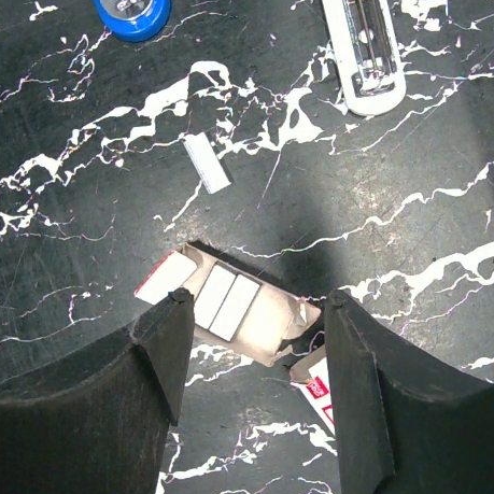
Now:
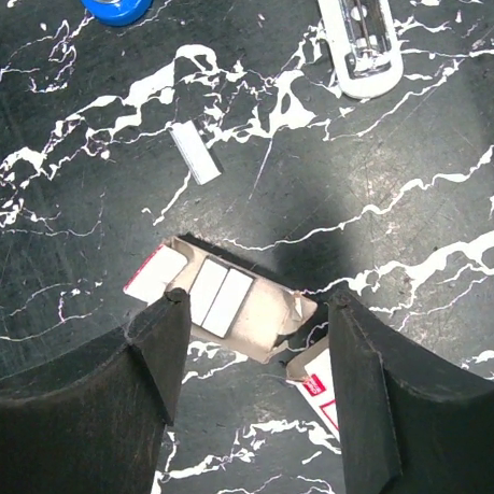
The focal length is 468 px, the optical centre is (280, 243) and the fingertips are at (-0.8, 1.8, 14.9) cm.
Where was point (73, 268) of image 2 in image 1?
[85, 272]
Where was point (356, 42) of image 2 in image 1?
[363, 63]
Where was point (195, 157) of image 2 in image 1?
[206, 167]
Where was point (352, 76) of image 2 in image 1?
[358, 95]
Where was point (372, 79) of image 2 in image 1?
[377, 97]
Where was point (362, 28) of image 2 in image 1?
[368, 50]
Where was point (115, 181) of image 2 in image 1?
[128, 188]
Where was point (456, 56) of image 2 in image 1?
[456, 78]
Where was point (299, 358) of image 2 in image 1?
[302, 362]
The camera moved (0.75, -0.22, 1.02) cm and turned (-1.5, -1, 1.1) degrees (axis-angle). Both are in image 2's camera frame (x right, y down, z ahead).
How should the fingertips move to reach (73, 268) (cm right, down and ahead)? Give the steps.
In image 1: (85, 272)
Lens distortion: small
Without the rotation = (85, 272) rotated by (1.5, 1, -1.1) degrees = (95, 263)
Shift in x = 95 − 73 = 22 px
Pixels from centre = 95 − 280 = -185 px
Depth = (focal length × move right − pixels from centre × move ahead) / shift = (468 × 0.75 − (-185) × 1.02) / 22 = (351 − (-188.7)) / 22 = 539.7 / 22 = 24.5 cm
Right of the camera = (x − centre x) × depth / focal length = (73 − 280) × 24.5 / 468 = -10.8 cm
Down from the camera = (y − centre y) × depth / focal length = (268 − 243) × 24.5 / 468 = 1.3 cm
From the fingertips = (right, down, depth) − fingertips = (-10.8, 1.3, 24.5) − (-0.8, 1.8, 14.9) = (-10.0, -0.5, 9.6) cm
Is that point where the fingertips would close? no
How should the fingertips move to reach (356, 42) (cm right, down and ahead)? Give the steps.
In image 1: (363, 63)
Lens distortion: small
Without the rotation = (363, 63) rotated by (1.5, 1, -1.1) degrees = (369, 47)
Shift in x = 369 − 356 = 13 px
Pixels from centre = 369 − 280 = 89 px
Depth = (focal length × move right − pixels from centre × move ahead) / shift = (468 × 0.75 − 89 × 1.02) / 13 = (351 − 90.78) / 13 = 260.22 / 13 = 20.0 cm
Right of the camera = (x − centre x) × depth / focal length = (356 − 280) × 20.0 / 468 = 3.2 cm
Down from the camera = (y − centre y) × depth / focal length = (42 − 243) × 20.0 / 468 = -8.6 cm
From the fingertips = (right, down, depth) − fingertips = (3.2, -8.6, 20.0) − (-0.8, 1.8, 14.9) = (4.0, -10.4, 5.1) cm
Is that point where the fingertips would close? no
